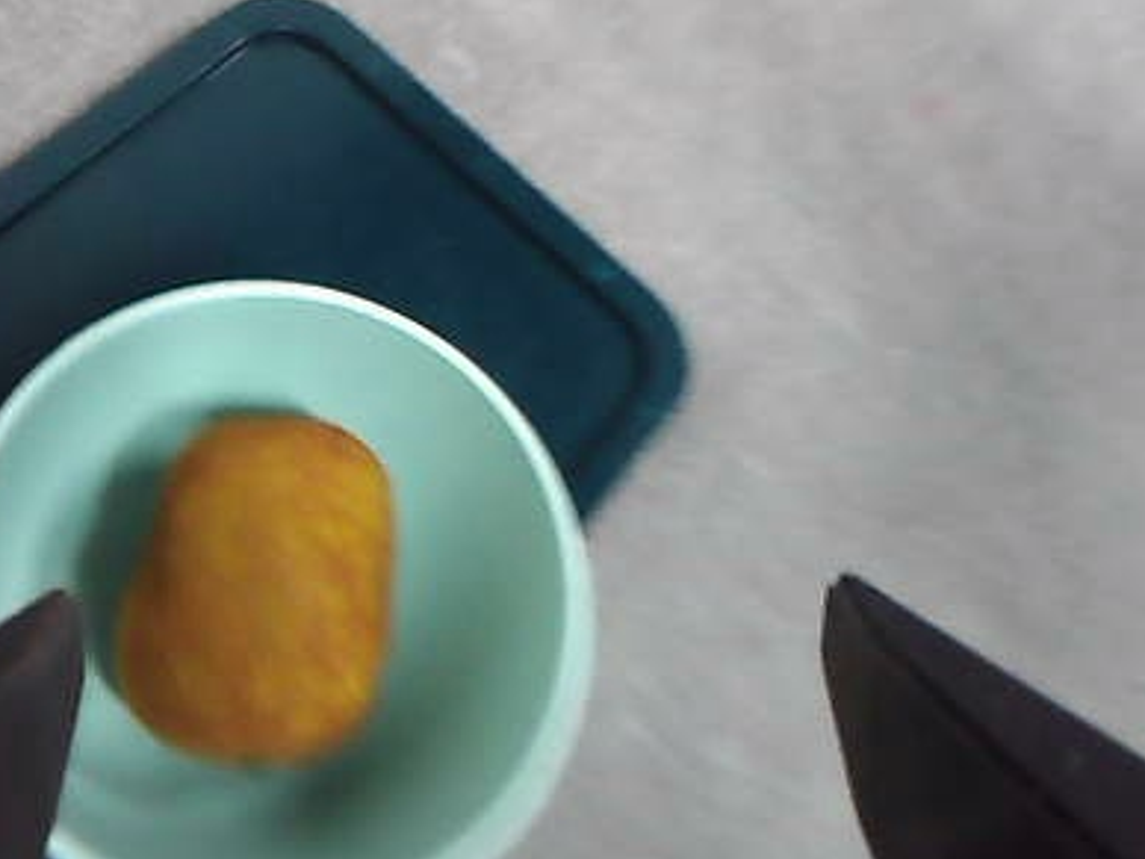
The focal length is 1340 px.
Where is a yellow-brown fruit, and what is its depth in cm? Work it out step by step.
Position in the image: (258, 588)
Edges: (212, 757), (324, 421)
Span in pixels = sqrt((324 - 212)^2 + (757 - 421)^2) = 354 px
Real span: about 7.0 cm
Distance = focal length * real span / span in pixels = 1340 * 7.0 / 354 = 26.5 cm
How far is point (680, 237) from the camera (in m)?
0.391
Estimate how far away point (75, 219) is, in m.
0.333
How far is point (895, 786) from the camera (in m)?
0.105
